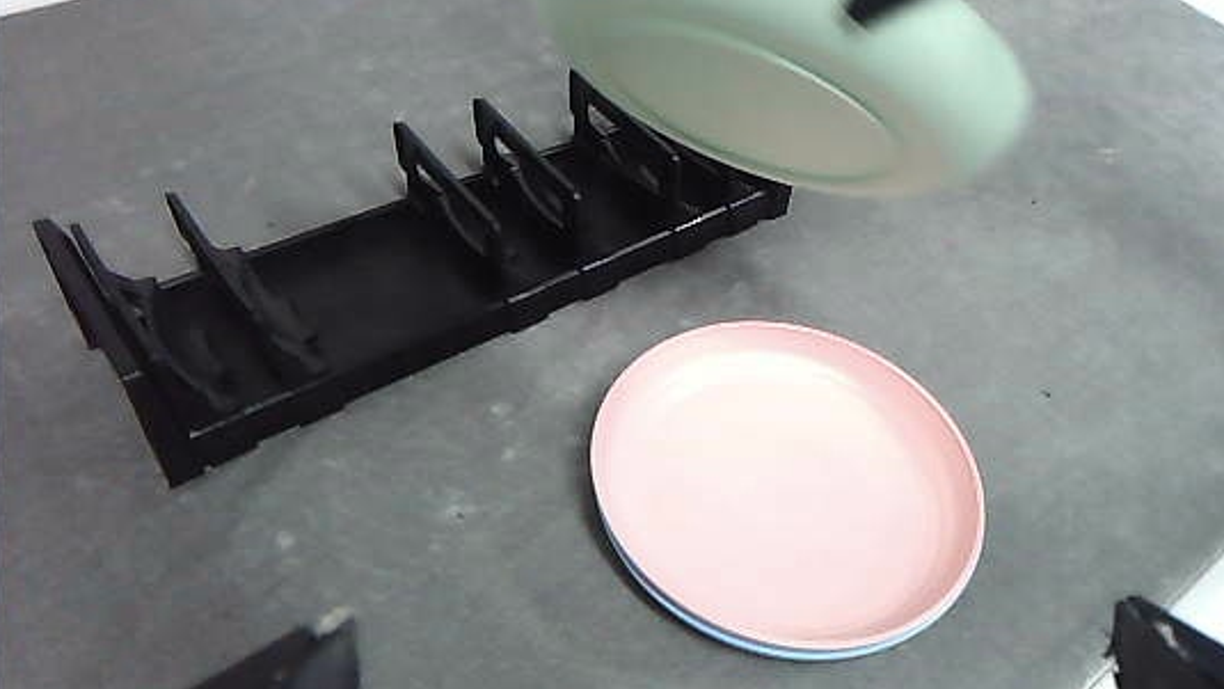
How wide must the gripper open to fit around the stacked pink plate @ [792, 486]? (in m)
0.199 m

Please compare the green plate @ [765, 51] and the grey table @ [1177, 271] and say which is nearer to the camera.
the green plate

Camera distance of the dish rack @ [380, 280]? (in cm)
60.1 cm

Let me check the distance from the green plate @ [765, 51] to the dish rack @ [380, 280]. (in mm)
326 mm

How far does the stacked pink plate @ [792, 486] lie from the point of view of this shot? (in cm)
54.5 cm

